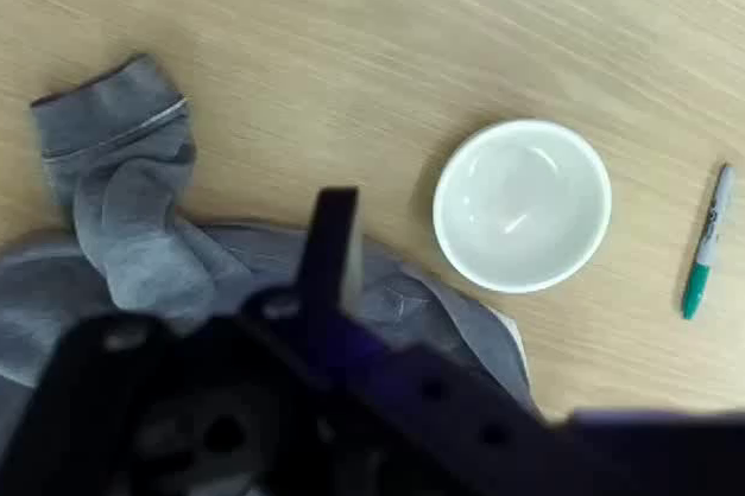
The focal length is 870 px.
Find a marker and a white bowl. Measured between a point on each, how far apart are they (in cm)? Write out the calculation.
Marker: at (704, 260), depth ≈ 70.6 cm
White bowl: at (524, 186), depth ≈ 67.2 cm
Offset across the image ≈ 16.1 cm
Depth offset = 70.6 − 67.2 = 3.4 cm
Total distance = √(offset across the image² + depth offset²) = √(16.1² + 3.4²) = 16.5 cm
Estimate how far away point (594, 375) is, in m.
0.738
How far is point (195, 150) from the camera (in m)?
0.639
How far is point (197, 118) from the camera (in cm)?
63.6
